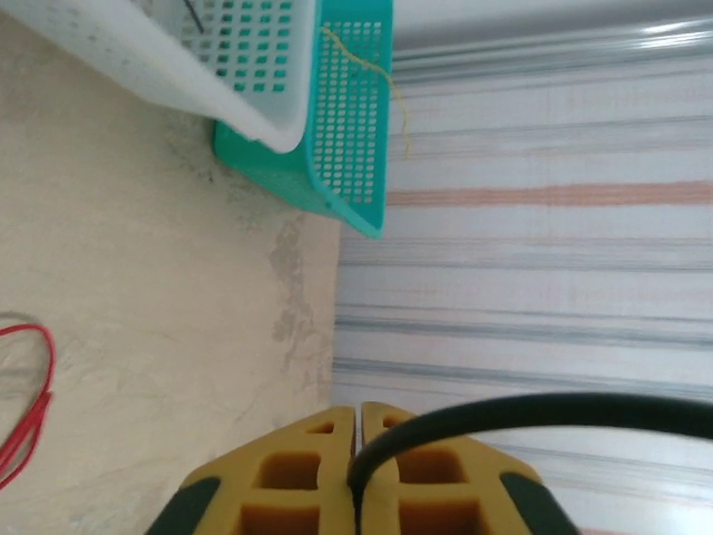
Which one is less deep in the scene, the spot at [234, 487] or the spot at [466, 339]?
Pretty sure it's the spot at [234, 487].

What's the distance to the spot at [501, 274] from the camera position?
28.3 inches.

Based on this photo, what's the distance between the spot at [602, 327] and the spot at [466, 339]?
I get 8.2 inches.

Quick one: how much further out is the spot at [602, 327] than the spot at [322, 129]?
Around 3.7 inches deeper.

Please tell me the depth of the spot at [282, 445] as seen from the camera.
It's about 2.9 inches away.

